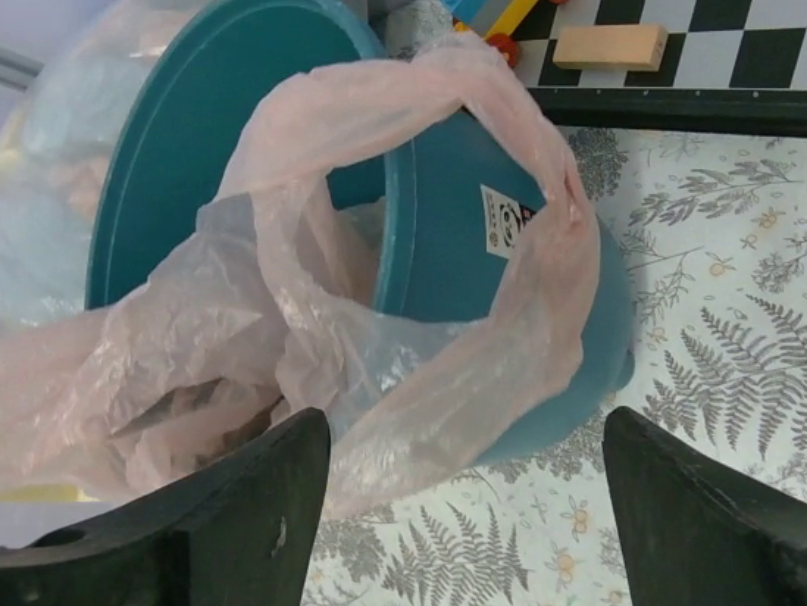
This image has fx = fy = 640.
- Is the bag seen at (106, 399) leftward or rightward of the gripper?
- left
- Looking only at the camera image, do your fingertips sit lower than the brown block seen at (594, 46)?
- yes
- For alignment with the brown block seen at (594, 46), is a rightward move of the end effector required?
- yes
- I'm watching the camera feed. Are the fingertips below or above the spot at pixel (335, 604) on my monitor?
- above
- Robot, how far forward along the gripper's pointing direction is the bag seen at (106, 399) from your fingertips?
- 0.074 meters
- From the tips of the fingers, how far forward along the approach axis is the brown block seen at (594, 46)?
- 0.346 meters
